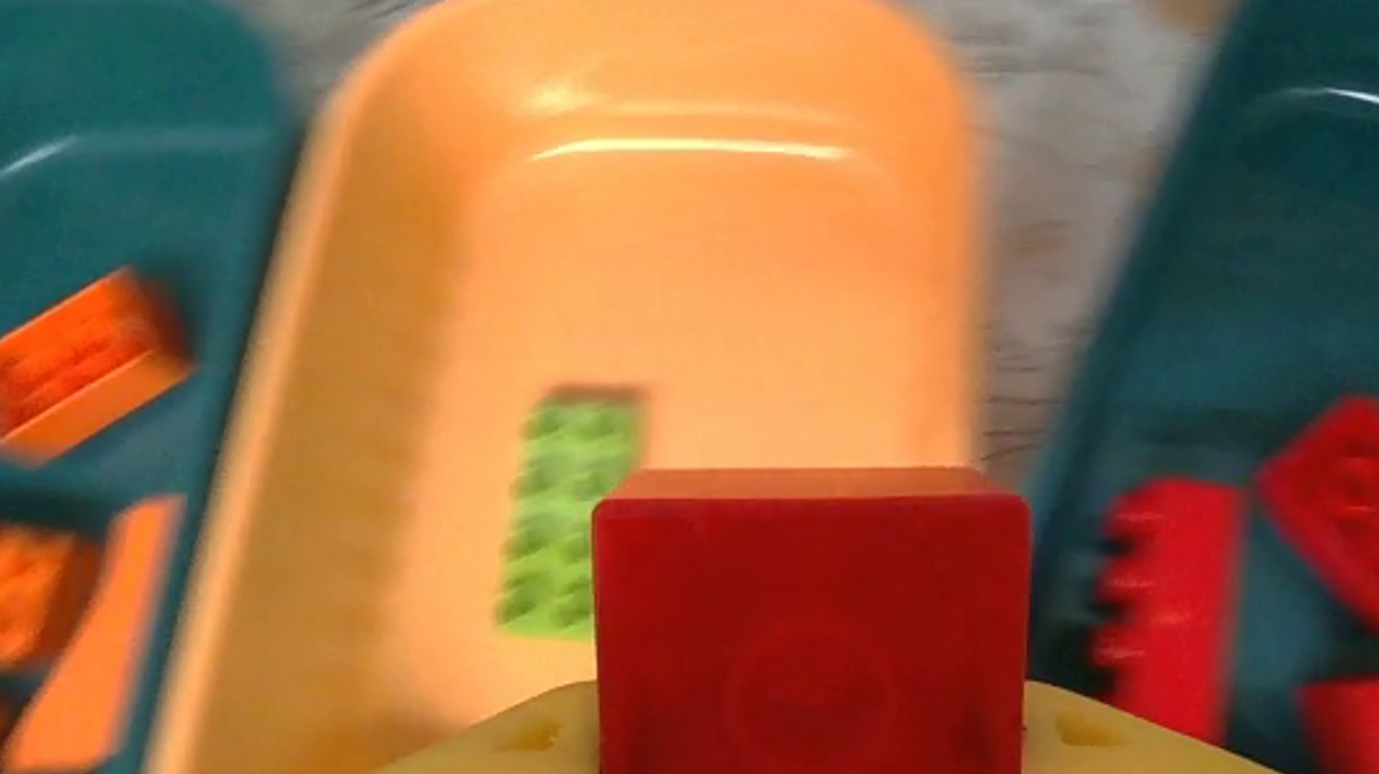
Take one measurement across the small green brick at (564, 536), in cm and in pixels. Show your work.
Real size ≈ 6.4 cm
Endpoints: (548, 634), (589, 395)
Size in pixels = √((589 - 548)² + (634 - 395)²) = 242 px
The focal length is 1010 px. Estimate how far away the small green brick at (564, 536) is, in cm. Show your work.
Distance from the camera = focal length · real size / size in pixels = 1010 · 6.4 / 242 = 26.7 cm
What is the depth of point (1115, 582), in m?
0.231
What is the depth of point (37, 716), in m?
0.243
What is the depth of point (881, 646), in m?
0.062
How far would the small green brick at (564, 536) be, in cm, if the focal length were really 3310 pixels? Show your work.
Distance from the camera = focal length · real size / size in pixels = 3310 · 6.4 / 242 = 87.5 cm
